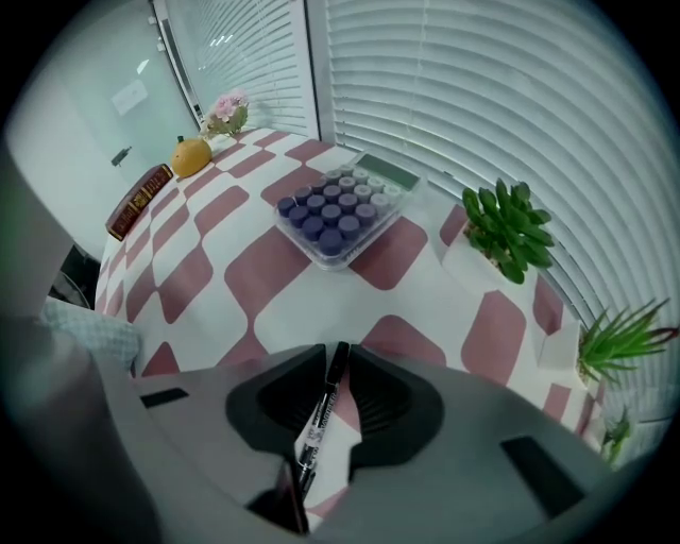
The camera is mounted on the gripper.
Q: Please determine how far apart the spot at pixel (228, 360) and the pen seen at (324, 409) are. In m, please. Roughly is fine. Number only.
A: 0.08
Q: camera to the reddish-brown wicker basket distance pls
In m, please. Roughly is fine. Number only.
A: no reddish-brown wicker basket visible
